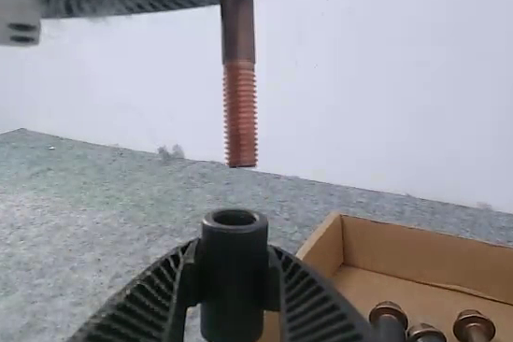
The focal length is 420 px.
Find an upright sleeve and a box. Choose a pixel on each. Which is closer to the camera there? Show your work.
Upright sleeve: pixel (234, 292), depth ≈ 11.2 cm
Box: pixel (400, 245), depth ≈ 27.2 cm
Depths: 11.2 < 27.2
Closer: upright sleeve
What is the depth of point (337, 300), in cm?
9.4
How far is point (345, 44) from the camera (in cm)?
40.8
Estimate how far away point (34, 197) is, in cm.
42.7
